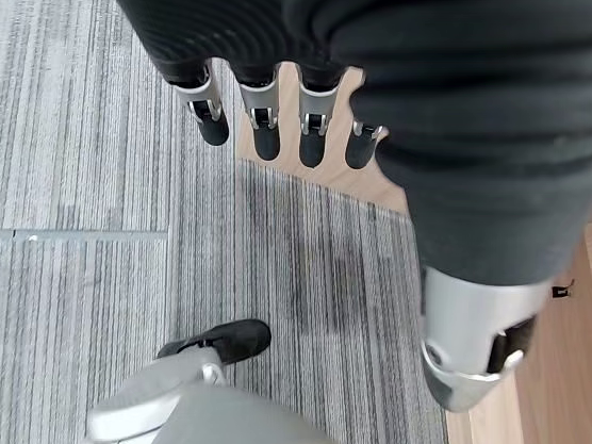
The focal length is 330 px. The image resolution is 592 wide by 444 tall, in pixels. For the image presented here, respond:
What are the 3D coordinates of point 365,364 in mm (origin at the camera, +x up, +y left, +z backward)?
(-253, -122, -581)

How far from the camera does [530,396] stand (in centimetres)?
57.5

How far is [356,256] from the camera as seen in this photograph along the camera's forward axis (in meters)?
0.622

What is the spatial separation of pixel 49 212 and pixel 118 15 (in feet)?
1.245

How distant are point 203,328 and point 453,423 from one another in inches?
18.20

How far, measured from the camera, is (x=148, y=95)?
1.957ft

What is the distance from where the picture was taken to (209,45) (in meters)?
0.072

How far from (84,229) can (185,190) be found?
16.8 centimetres

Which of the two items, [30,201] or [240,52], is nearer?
[240,52]

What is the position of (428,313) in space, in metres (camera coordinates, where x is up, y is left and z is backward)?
(-0.022, -0.031, -0.079)

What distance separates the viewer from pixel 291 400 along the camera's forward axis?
538 millimetres

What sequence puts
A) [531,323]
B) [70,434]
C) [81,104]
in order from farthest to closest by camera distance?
[81,104], [70,434], [531,323]

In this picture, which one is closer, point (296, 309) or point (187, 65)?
point (187, 65)

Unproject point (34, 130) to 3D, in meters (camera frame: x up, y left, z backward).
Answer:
(0.149, 0.426, -0.541)

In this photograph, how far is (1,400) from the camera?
45.0 cm

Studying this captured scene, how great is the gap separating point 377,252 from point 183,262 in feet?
1.155

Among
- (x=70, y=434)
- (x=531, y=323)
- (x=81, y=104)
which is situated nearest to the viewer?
(x=531, y=323)

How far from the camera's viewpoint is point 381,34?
49 millimetres

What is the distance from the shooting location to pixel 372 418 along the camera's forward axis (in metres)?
0.563

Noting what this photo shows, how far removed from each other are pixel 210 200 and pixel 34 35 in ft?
1.354

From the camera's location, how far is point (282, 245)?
59.2 cm

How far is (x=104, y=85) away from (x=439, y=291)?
2.215 ft

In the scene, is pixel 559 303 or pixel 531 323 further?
pixel 559 303
